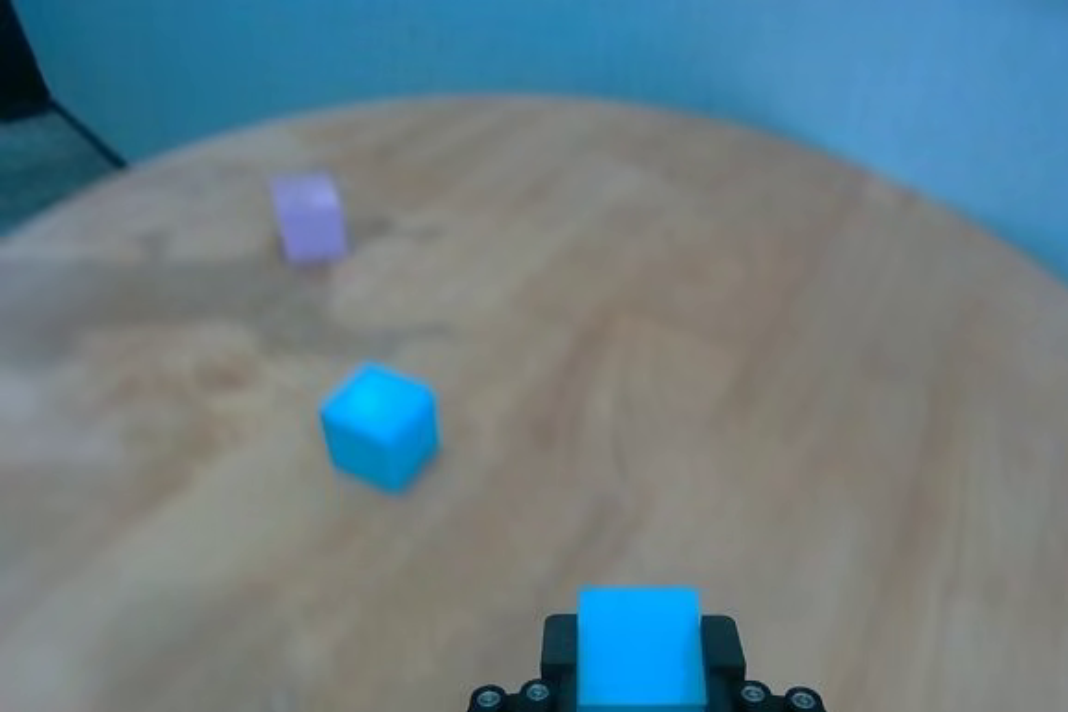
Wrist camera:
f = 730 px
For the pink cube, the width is 3.1 centimetres.
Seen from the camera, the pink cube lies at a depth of 35.3 centimetres.
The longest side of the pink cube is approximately 4.4 centimetres.
